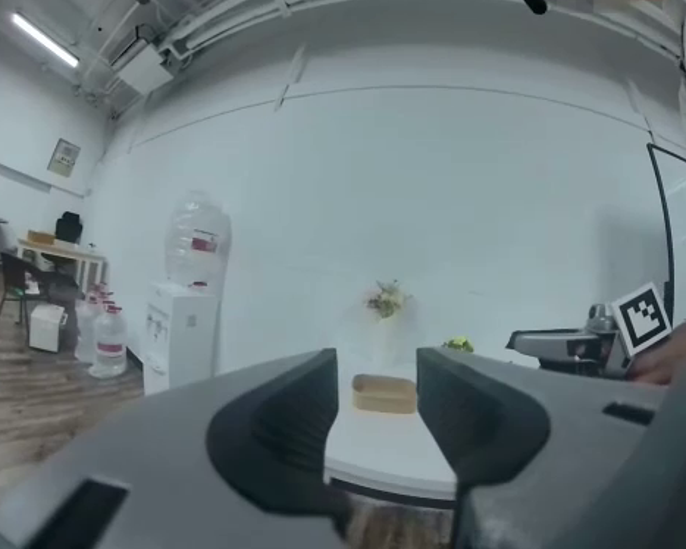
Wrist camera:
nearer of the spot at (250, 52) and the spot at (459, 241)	The spot at (459, 241)
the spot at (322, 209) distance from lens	1.058 meters
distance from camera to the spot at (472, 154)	0.834 meters
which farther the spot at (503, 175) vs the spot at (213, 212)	The spot at (213, 212)
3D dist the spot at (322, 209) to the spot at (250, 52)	2.157 meters
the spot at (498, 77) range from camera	0.794 meters
